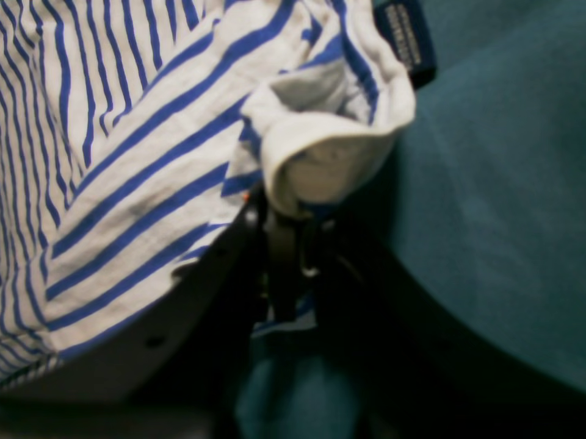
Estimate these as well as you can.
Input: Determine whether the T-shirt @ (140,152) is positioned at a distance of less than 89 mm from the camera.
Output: No.
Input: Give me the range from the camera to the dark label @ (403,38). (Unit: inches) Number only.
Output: 4.6
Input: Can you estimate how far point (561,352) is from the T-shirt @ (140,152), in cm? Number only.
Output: 16.2
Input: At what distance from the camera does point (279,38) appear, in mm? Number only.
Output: 120
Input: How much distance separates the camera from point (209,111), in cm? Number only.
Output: 13.1
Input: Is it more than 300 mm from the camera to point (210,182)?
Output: No.
